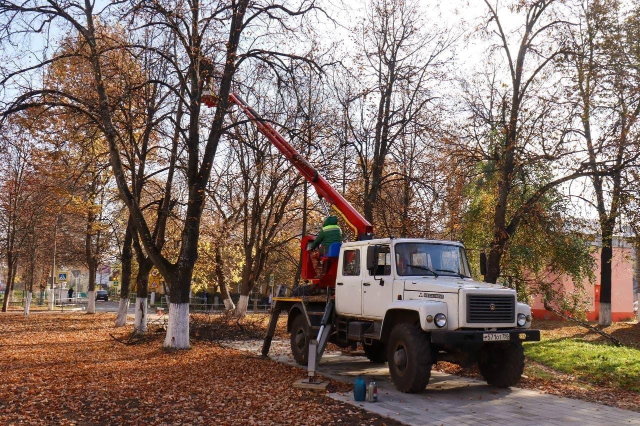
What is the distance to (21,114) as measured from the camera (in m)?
14.9

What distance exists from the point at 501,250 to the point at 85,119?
39.8ft

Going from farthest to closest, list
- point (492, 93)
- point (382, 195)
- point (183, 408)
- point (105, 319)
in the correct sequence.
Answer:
point (105, 319) > point (382, 195) > point (492, 93) > point (183, 408)

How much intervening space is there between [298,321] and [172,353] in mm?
3505

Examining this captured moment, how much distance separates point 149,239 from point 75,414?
7217 millimetres

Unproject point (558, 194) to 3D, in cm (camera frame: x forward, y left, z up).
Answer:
(1491, -668, 53)

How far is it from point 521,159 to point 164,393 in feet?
34.7

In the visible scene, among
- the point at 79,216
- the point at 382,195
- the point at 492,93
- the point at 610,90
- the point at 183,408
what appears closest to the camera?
the point at 183,408

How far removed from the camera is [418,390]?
8727mm

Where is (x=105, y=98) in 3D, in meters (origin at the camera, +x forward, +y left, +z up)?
(14.05, 5.66, 3.03)

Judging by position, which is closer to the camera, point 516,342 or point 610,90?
point 516,342

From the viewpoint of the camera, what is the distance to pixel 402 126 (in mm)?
17828

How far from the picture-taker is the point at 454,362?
29.9ft

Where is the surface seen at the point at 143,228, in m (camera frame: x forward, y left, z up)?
(14.45, 4.77, -0.42)

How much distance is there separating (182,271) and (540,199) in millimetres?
9953

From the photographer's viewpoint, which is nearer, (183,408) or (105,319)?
(183,408)

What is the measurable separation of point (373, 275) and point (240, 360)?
4438 millimetres

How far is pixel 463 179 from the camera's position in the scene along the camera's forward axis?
15609mm

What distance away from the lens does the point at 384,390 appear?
30.1ft

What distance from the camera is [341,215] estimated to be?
12.8m

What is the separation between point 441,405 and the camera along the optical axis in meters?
8.10

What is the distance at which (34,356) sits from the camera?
43.1ft
